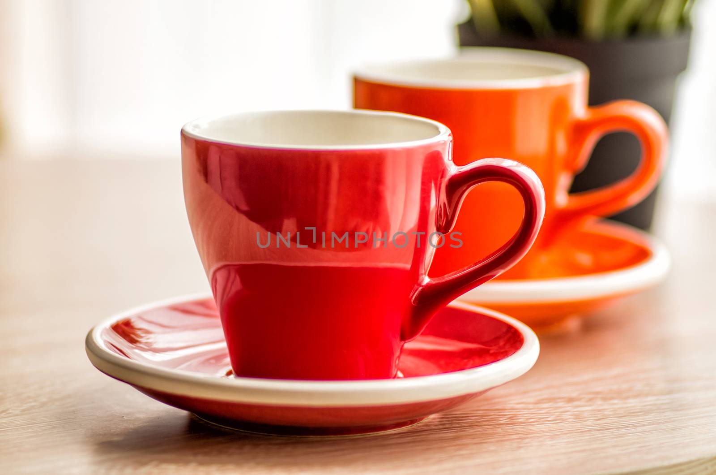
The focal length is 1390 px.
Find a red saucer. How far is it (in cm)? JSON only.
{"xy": [308, 408], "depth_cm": 32.8}
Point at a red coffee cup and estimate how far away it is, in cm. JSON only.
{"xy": [333, 234], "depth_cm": 34.4}
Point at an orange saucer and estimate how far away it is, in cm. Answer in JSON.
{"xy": [579, 276], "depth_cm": 47.4}
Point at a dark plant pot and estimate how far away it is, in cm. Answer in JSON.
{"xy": [608, 84], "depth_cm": 55.9}
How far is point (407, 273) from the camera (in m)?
0.360
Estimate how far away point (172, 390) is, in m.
0.332
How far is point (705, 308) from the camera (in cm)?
47.8
